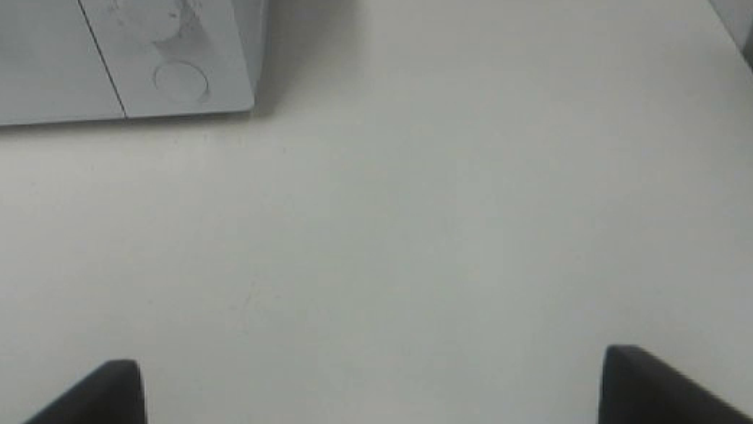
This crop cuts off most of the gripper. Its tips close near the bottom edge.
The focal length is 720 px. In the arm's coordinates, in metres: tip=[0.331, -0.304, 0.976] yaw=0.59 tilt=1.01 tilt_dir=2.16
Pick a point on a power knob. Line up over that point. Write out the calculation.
Power knob: at (151, 2)
Where the gripper would land: below the picture
Offset right in the picture: about -0.120 m
Offset up in the picture: about 0.313 m
Picture right, in the arm's axes = (cos(yaw), sin(yaw)) = (cos(0.59), sin(0.59)) = (0.831, 0.556)
Picture up, in the arm's axes = (-sin(yaw), cos(yaw)) = (-0.556, 0.831)
Move = offset right * picture right + offset up * picture up = -0.120 * (0.831, 0.556) + 0.313 * (-0.556, 0.831) = (-0.274, 0.193) m
New position = tip + move = (0.331, -0.304) + (-0.274, 0.193) = (0.057, -0.111) m
Distance to move = sqrt((-0.274)^2 + 0.193^2) = 0.335 m
Lined up before the move (within 0.02 m)? 0.335 >= 0.02, so no
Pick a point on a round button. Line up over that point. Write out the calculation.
Round button: at (179, 80)
Where the gripper would land: below the picture
Offset right in the picture: about -0.118 m
Offset up in the picture: about 0.325 m
Picture right, in the arm's axes = (cos(yaw), sin(yaw)) = (cos(0.59), sin(0.59)) = (0.831, 0.556)
Picture up, in the arm's axes = (-sin(yaw), cos(yaw)) = (-0.556, 0.831)
Move = offset right * picture right + offset up * picture up = -0.118 * (0.831, 0.556) + 0.325 * (-0.556, 0.831) = (-0.279, 0.204) m
New position = tip + move = (0.331, -0.304) + (-0.279, 0.204) = (0.052, -0.100) m
Distance to move = sqrt((-0.279)^2 + 0.204^2) = 0.346 m
Lined up before the move (within 0.02 m)? 0.346 >= 0.02, so no
